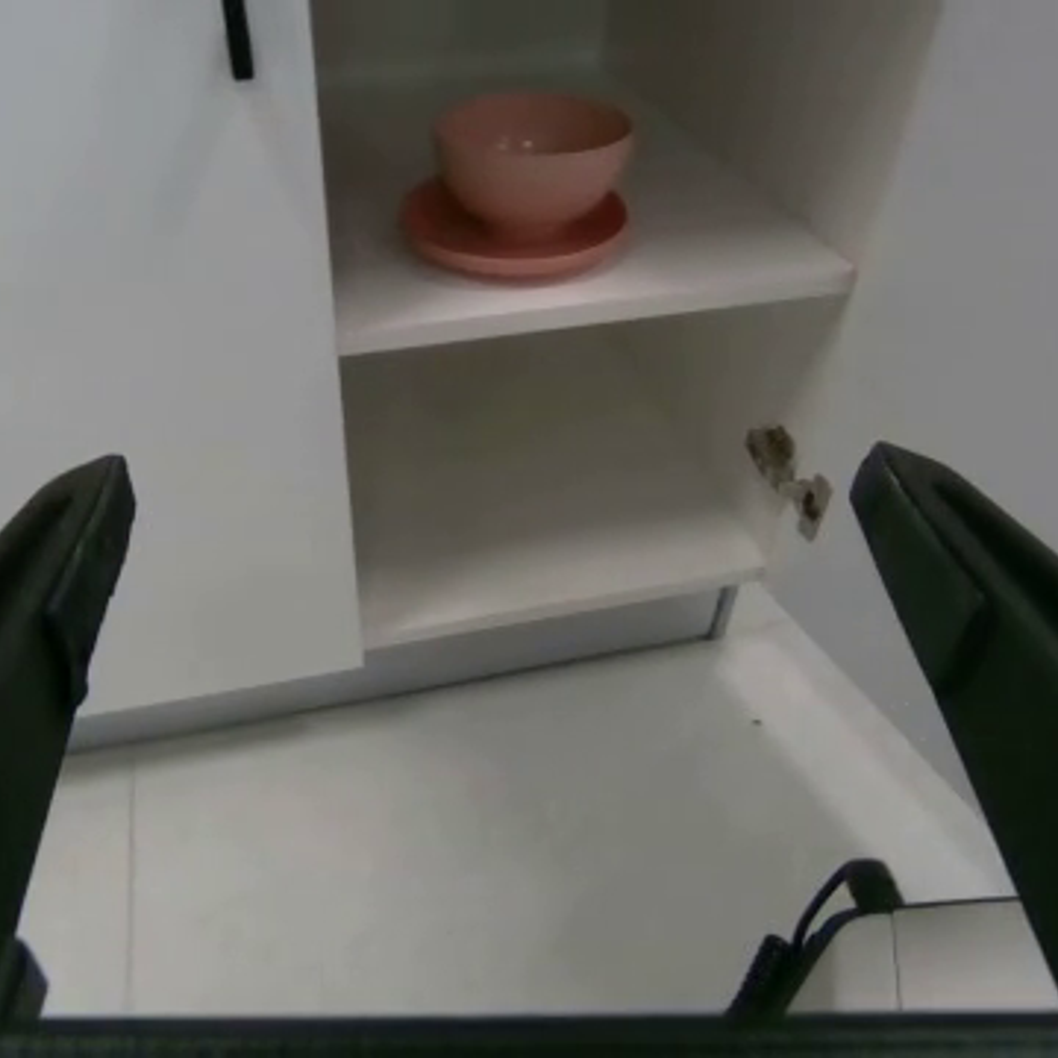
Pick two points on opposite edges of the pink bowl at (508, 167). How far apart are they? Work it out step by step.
True size ≈ 12.4 cm
Endpoints: (442, 167), (624, 167)
Apparent size = 624 - 442 = 182 px
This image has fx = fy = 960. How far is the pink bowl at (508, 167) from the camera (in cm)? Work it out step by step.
Depth = focal length · true size / apparent size = 960 · 12.4 / 182 = 65.4 cm
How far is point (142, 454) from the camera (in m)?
0.597
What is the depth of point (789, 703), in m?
0.866
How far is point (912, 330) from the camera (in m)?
0.623
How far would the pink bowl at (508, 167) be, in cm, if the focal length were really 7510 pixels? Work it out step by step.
Depth = focal length · true size / apparent size = 7510 · 12.4 / 182 = 511.7 cm
